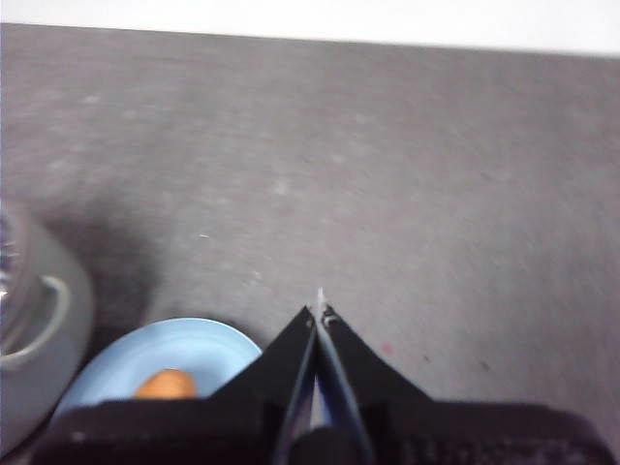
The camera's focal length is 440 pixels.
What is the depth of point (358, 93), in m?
0.646
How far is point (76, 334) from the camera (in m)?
0.385
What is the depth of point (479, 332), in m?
0.423
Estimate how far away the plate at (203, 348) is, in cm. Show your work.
Physical size ≈ 16.0 cm
Edges: (82, 371), (258, 348)
Size in pixels = √((258 - 82)² + (371 - 348)²) = 177 px
Distance = focal length · physical size / size in pixels = 440 · 16.0 / 177 = 39.8 cm
